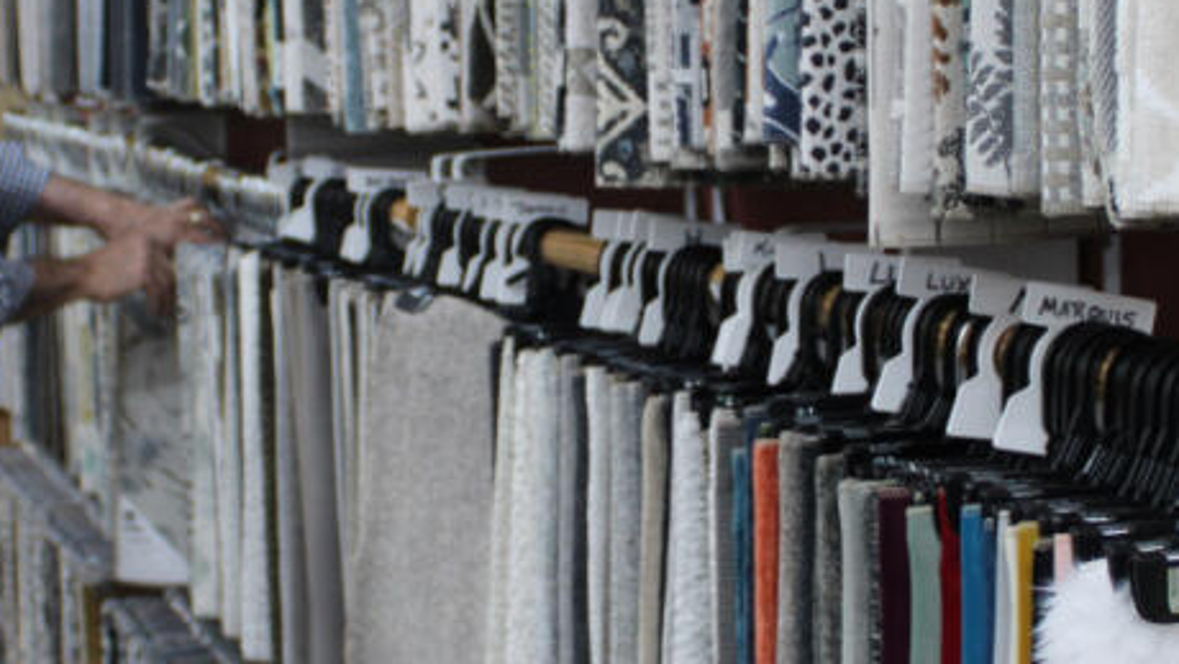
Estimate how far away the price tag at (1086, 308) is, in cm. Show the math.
Opposite edges: (1019, 302), (1156, 318)
Physical size ≈ 8.9 cm
Size in the image = sqrt((1156 - 1019)^2 + (318 - 302)^2) = 138 px
Focal length ≈ 2110 px
Depth = focal length * physical size / size in the image = 2110 * 8.9 / 138 = 136.1 cm
